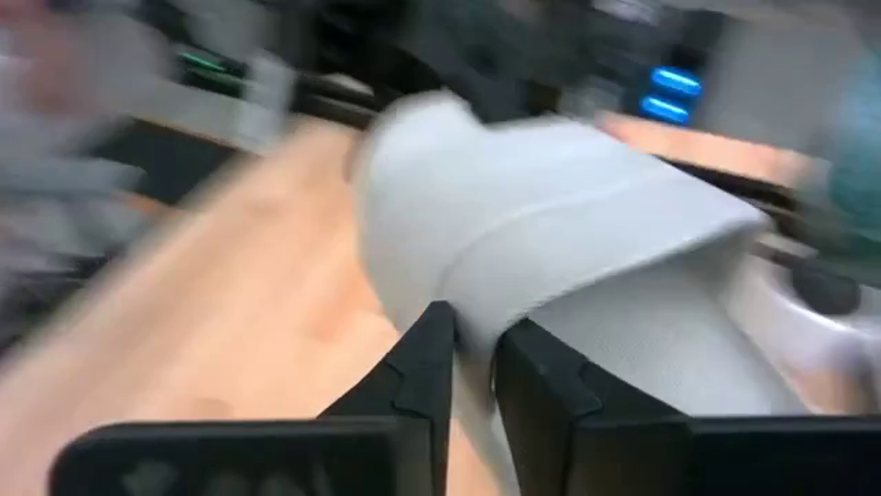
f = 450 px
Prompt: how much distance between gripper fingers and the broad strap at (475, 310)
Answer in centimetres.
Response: 1.1

